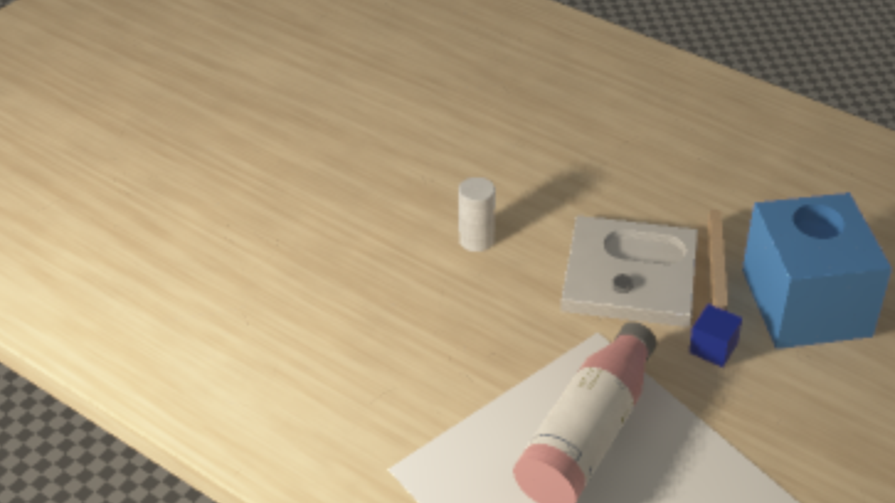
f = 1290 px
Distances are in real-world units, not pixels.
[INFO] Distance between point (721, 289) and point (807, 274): 8.9 cm
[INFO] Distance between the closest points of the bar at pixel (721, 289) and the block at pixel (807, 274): 1.8 cm
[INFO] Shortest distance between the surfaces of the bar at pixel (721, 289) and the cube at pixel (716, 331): 1.1 cm
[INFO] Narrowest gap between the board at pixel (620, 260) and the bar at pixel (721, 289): 1.1 cm
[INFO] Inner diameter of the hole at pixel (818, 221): 4.1 cm
